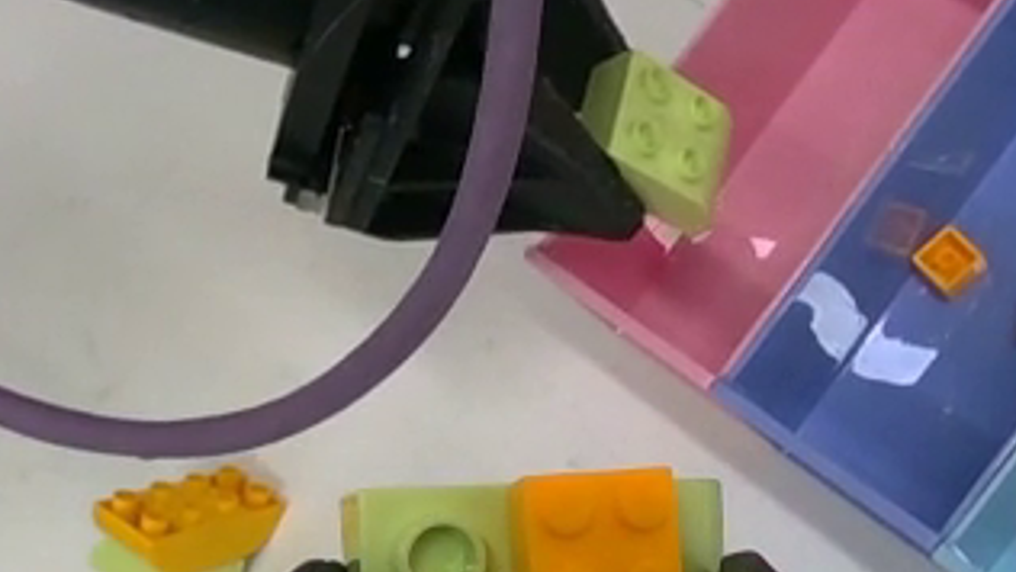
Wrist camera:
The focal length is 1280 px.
<question>Consider two claims. First: the lime green brick located at (657,123) is farther from the lens than the yellow lego located at (593,531). Second: the yellow lego located at (593,531) is farther from the lens than the lime green brick located at (657,123). Which one is wrong, the first claim or the second claim?</question>
<answer>the second claim</answer>
<question>If this photo were printed on thin paper, held up to a light and viewed from the back, on which side would the pink bin located at (856,8) be: left or right?</question>
<answer>left</answer>
<question>If I tell someone to run a cable straight from the camera to one object, which needs less cable, the yellow lego located at (593,531) or the lime green brick located at (657,123)?</question>
<answer>the yellow lego</answer>
<question>Compared with the yellow lego located at (593,531), does the lime green brick located at (657,123) have more room between it and the photo's top edge?</question>
<answer>no</answer>
<question>Zoomed in at the top of this image and scrolling down, which of the lime green brick located at (657,123) or the yellow lego located at (593,531) comes into view first?</question>
<answer>the lime green brick</answer>
